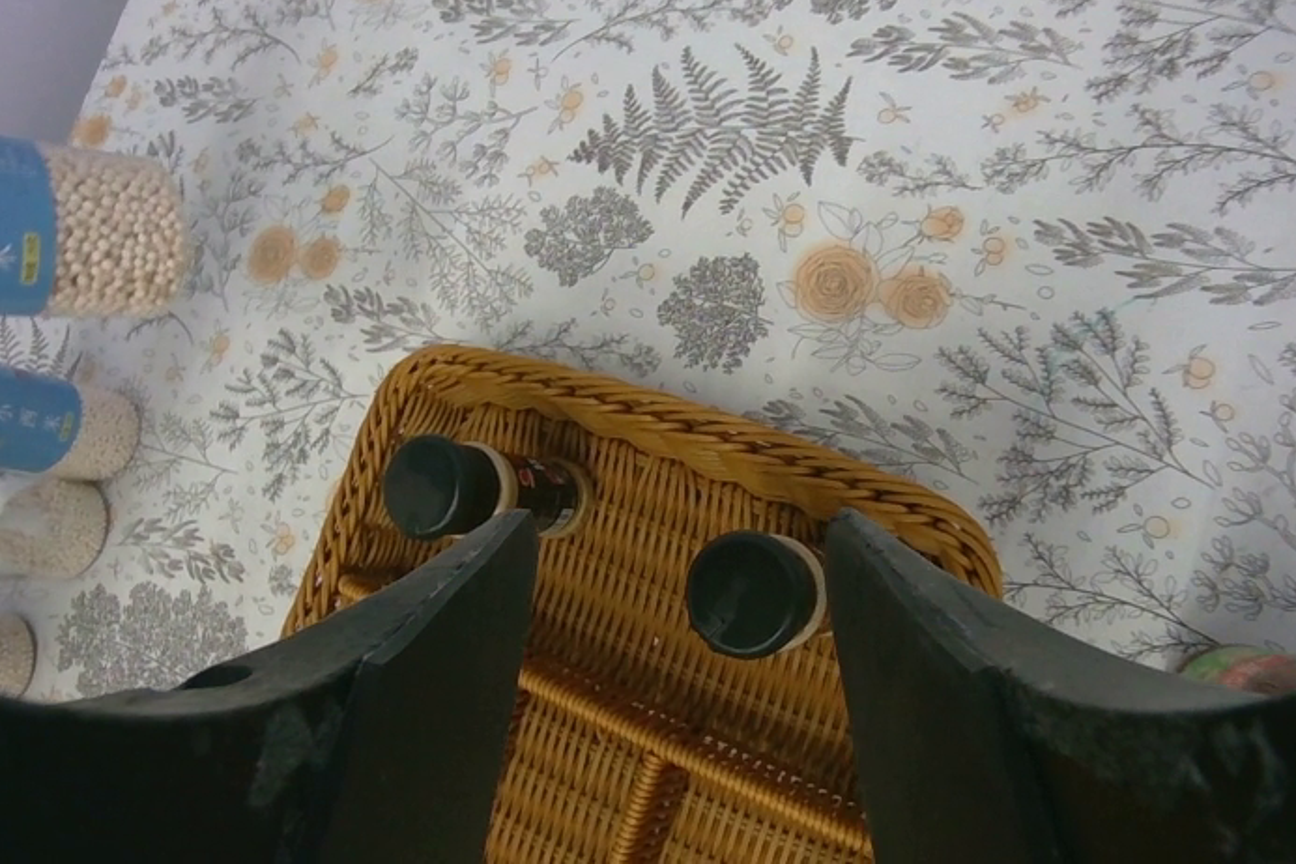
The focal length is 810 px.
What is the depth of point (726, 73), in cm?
43.7
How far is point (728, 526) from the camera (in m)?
0.377
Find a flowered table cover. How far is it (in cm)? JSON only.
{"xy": [1012, 223], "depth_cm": 37.2}
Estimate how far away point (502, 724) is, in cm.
12.3
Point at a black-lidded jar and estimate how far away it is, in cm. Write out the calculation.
Location: (752, 584)
Edge pixels: (756, 532), (756, 657)
Size in pixels = 657 - 532 = 125 px
True size ≈ 3.9 cm
Depth = focal length * true size / size in pixels = 810 * 3.9 / 125 = 25.3 cm
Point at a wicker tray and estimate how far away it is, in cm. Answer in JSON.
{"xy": [681, 762], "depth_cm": 30.9}
